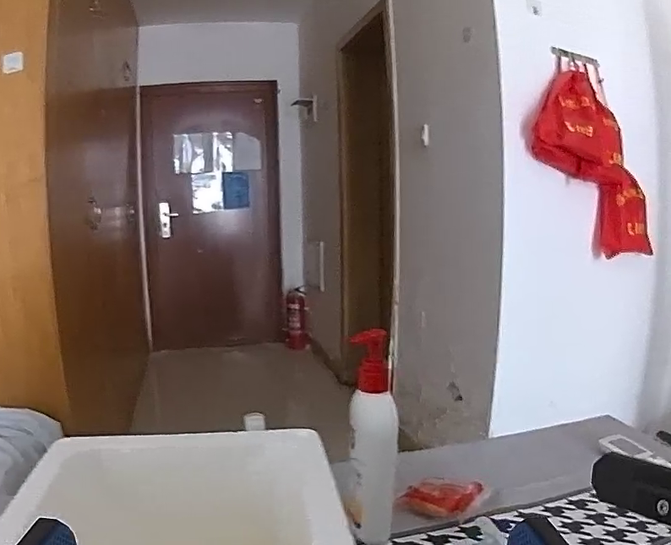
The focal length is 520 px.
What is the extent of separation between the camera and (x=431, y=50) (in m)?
1.821

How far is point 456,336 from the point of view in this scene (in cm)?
177.9

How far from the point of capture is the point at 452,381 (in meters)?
1.803

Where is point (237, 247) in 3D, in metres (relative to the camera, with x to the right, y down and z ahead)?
(-0.730, -0.193, 3.893)

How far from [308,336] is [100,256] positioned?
2097 mm

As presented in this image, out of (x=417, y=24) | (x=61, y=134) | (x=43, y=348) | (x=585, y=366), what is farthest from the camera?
(x=417, y=24)

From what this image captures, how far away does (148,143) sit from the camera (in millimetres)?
3622

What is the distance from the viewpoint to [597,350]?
1.635 metres

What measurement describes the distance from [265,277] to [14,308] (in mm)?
2762

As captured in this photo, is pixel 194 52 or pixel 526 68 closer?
pixel 526 68

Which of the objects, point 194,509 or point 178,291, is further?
point 178,291

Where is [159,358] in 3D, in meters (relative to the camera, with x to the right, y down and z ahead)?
(-1.281, 0.606, 3.599)

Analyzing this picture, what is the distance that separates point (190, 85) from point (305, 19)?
38.78 inches

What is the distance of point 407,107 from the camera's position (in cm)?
207.2

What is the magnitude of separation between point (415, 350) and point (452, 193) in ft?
2.268

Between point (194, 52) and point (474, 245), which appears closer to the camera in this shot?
point (474, 245)

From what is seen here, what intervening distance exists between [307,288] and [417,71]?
7.261ft

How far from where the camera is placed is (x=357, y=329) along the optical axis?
9.866ft

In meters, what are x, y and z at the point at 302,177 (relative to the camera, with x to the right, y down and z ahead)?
(-0.244, -0.733, 3.931)

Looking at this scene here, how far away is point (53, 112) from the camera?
4.252ft

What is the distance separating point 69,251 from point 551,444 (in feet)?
4.680

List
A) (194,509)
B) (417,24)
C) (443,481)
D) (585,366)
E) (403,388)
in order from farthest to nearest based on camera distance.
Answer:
(403,388) → (417,24) → (585,366) → (443,481) → (194,509)

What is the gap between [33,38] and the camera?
1.163m
